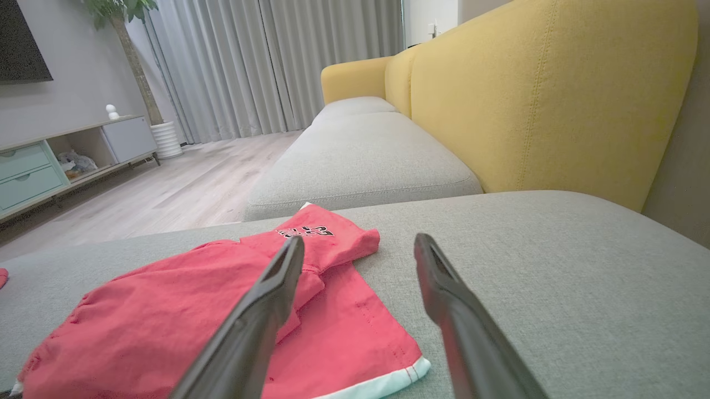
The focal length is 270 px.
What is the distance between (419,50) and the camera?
1325 mm

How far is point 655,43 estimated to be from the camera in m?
0.408

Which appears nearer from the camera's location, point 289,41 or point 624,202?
point 624,202

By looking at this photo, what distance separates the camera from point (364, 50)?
3168mm

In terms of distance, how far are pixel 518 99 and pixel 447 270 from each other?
54.6 cm

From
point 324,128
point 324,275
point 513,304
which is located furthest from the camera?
point 324,128

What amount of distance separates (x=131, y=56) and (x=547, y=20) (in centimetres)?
354.2

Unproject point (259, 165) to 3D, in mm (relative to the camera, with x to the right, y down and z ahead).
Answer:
(-777, -459, 2219)

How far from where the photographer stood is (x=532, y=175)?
0.529 m

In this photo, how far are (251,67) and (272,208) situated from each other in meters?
3.383

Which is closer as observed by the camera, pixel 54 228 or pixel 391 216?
pixel 391 216

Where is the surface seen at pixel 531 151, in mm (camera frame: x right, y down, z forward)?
(331, -134, 511)

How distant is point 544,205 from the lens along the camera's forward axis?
14.92 inches

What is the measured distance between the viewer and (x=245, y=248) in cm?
23.1

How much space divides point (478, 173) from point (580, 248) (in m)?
0.408

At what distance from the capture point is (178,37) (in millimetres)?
3099

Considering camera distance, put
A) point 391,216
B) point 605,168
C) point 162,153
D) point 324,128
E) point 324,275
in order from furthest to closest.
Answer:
point 162,153 → point 324,128 → point 605,168 → point 391,216 → point 324,275

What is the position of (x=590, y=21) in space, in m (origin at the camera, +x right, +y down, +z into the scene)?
(0.368, -0.314, 0.406)

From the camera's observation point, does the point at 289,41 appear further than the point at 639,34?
Yes

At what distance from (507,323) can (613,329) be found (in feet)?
0.245

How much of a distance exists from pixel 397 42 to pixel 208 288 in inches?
144.52

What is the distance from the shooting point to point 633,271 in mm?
242

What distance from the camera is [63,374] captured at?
0.147 metres
